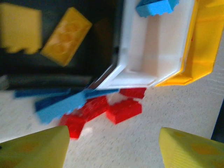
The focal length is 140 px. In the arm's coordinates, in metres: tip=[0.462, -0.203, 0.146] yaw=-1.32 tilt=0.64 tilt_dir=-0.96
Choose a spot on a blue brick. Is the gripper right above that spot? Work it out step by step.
Blue brick: pixel (156, 7)
Going straight down, the gripper lands at: (66, 91)
Gap right in the image ~ 0.138 m
Gap up in the image ~ 0.117 m
Image right, in the arm's axes = (cos(yaw), sin(yaw)) = (cos(-1.32), sin(-1.32)) = (0.248, -0.969)
Image up, in the arm's axes = (-sin(yaw), cos(yaw)) = (0.969, 0.248)
Move = gap right * image right + gap up * image up = 0.138 * (0.248, -0.969) + 0.117 * (0.969, 0.248) = (0.148, -0.105) m
Goal = tip + move = (0.462, -0.203) + (0.148, -0.105) = (0.610, -0.308) m
Length of the move = sqrt(0.148**2 + (-0.105)**2) = 0.181 m
Lined up (within 0.02 m)? 0.181 >= 0.02, so no
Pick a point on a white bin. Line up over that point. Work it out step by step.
White bin: pixel (154, 59)
Going straight down, the gripper lands at: (66, 91)
Gap right in the image ~ 0.156 m
Gap up in the image ~ 0.035 m
Image right, in the arm's axes = (cos(yaw), sin(yaw)) = (cos(-1.32), sin(-1.32)) = (0.248, -0.969)
Image up, in the arm's axes = (-sin(yaw), cos(yaw)) = (0.969, 0.248)
Move = gap right * image right + gap up * image up = 0.156 * (0.248, -0.969) + 0.035 * (0.969, 0.248) = (0.073, -0.142) m
Goal = tip + move = (0.462, -0.203) + (0.073, -0.142) = (0.535, -0.345) m
Length of the move = sqrt(0.073**2 + (-0.142)**2) = 0.160 m
Lined up before the move (within 0.02 m)? 0.160 >= 0.02, so no
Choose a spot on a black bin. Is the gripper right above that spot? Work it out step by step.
Black bin: pixel (102, 42)
Going straight down, the gripper lands at: (66, 91)
Gap right in the image ~ 0.038 m
Gap up in the image ~ 0.063 m
Image right, in the arm's axes = (cos(yaw), sin(yaw)) = (cos(-1.32), sin(-1.32)) = (0.248, -0.969)
Image up, in the arm's axes = (-sin(yaw), cos(yaw)) = (0.969, 0.248)
Move = gap right * image right + gap up * image up = 0.038 * (0.248, -0.969) + 0.063 * (0.969, 0.248) = (0.070, -0.021) m
Goal = tip + move = (0.462, -0.203) + (0.070, -0.021) = (0.532, -0.224) m
Length of the move = sqrt(0.070**2 + (-0.021)**2) = 0.073 m
Lined up (within 0.02 m)? 0.073 >= 0.02, so no
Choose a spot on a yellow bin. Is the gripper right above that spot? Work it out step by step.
Yellow bin: pixel (206, 42)
Going straight down, the gripper lands at: (66, 91)
Gap right in the image ~ 0.281 m
Gap up in the image ~ 0.067 m
Image right, in the arm's axes = (cos(yaw), sin(yaw)) = (cos(-1.32), sin(-1.32)) = (0.248, -0.969)
Image up, in the arm's axes = (-sin(yaw), cos(yaw)) = (0.969, 0.248)
Move = gap right * image right + gap up * image up = 0.281 * (0.248, -0.969) + 0.067 * (0.969, 0.248) = (0.135, -0.256) m
Goal = tip + move = (0.462, -0.203) + (0.135, -0.256) = (0.597, -0.459) m
Length of the move = sqrt(0.135**2 + (-0.256)**2) = 0.289 m
Lined up (within 0.02 m)? 0.289 >= 0.02, so no
